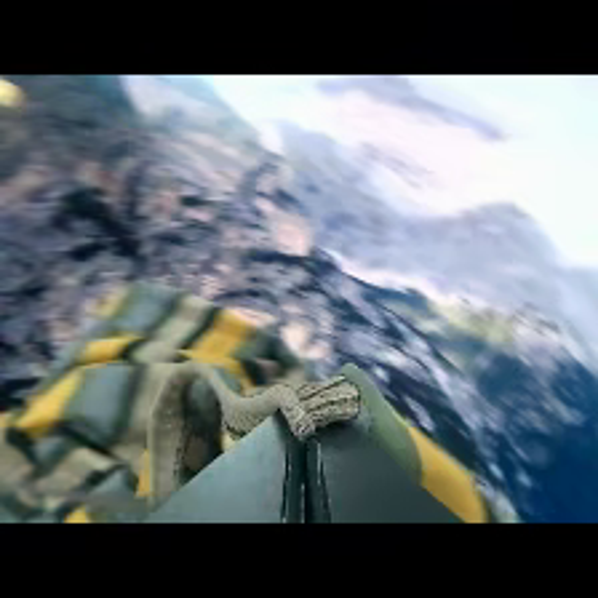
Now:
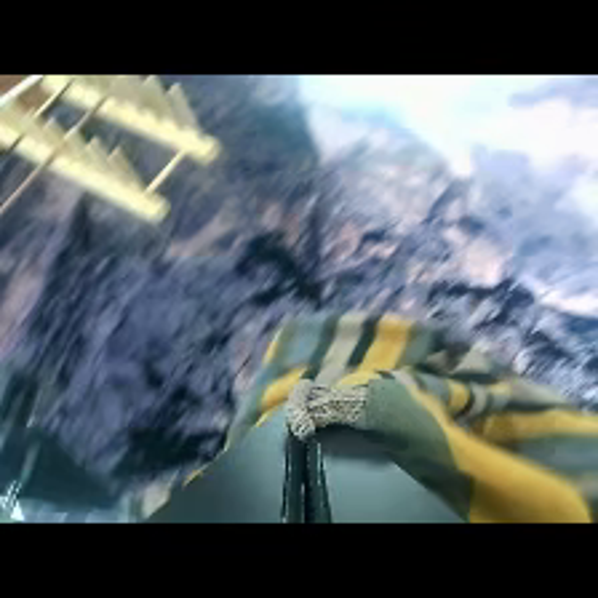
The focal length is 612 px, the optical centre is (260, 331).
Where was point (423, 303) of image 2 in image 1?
[238, 267]
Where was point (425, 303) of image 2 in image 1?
[240, 267]
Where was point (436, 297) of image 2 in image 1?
[250, 262]
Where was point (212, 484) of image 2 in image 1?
on the gripper
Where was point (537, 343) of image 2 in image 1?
[329, 307]
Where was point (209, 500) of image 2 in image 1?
on the gripper
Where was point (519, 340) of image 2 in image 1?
[314, 304]
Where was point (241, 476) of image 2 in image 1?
on the gripper
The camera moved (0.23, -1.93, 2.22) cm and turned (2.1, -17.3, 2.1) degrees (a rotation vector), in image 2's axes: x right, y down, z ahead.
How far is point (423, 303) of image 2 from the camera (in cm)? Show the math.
Same point in image 1: (238, 267)
Lens distortion: small
With the camera's turn undone = (238, 267) rotated by (-2.1, 17.3, -2.1) degrees = (424, 285)
Disparity in y = 285 - 303 = -18 px
Pixels from centre = 285 - 331 = -46 px
Depth = (focal length * move down - pixels from centre * move ahead) / disparity = (612 * (-1.93) - (-46) * 2.22) / (-18) = (-1181.16 - (-102.12)) / (-18) = -1079.04 / (-18) = 59.9 cm
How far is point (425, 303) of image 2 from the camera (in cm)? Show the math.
Same point in image 1: (240, 267)
Lens distortion: small
With the camera's turn undone = (240, 267) rotated by (-2.1, 17.3, -2.1) degrees = (427, 285)
Disparity in y = 285 - 303 = -18 px
Pixels from centre = 285 - 331 = -46 px
Depth = (focal length * move down - pixels from centre * move ahead) / disparity = (612 * (-1.93) - (-46) * 2.22) / (-18) = (-1181.16 - (-102.12)) / (-18) = -1079.04 / (-18) = 59.9 cm
